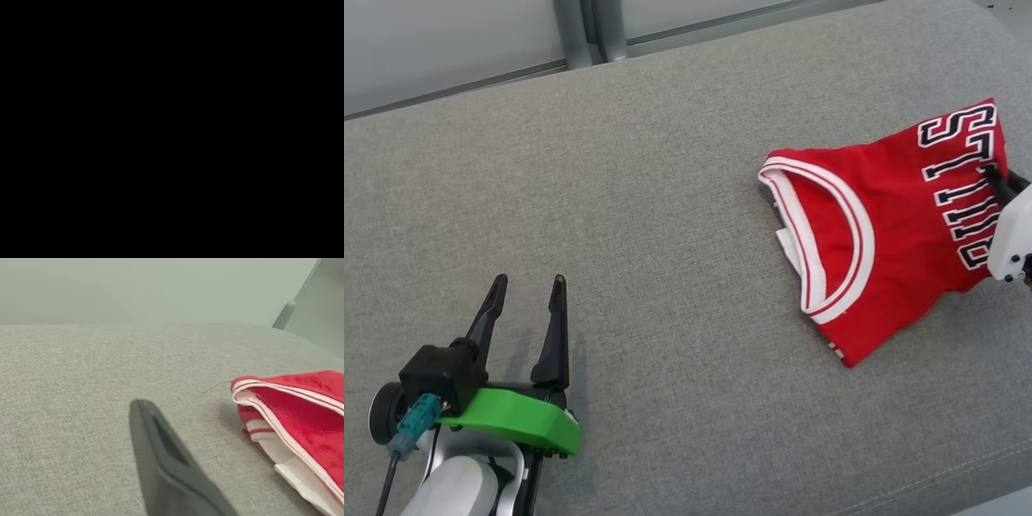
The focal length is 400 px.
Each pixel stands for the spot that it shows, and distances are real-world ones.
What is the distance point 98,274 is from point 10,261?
0.614ft

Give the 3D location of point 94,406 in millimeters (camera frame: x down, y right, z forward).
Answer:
(14, -53, 278)

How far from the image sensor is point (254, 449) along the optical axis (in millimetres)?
314

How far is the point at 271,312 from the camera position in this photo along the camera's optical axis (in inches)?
48.43

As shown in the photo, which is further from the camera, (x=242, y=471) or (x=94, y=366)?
(x=94, y=366)

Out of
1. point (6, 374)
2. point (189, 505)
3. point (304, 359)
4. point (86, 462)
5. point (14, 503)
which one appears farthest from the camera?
point (304, 359)

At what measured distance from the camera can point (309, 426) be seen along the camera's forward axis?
317 mm

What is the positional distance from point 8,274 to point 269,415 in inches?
20.29

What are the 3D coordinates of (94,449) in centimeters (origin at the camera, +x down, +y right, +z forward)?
(3.8, -4.6, 24.1)

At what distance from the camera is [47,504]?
19.3 cm

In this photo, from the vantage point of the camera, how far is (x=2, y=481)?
19.1 centimetres

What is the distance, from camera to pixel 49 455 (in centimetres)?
22.0

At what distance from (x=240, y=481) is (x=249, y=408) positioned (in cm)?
6.6

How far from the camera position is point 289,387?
0.322 m

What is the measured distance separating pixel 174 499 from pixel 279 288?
3.800 ft

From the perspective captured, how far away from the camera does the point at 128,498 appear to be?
221 millimetres

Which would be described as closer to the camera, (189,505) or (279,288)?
(189,505)

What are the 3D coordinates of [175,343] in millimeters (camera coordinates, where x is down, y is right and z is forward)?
(-45, 3, 439)

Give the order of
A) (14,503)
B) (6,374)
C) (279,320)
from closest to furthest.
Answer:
(14,503), (6,374), (279,320)

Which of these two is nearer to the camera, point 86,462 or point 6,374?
point 86,462

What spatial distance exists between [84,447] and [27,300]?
529 millimetres

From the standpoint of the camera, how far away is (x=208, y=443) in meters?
0.295

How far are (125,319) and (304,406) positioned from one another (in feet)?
1.997
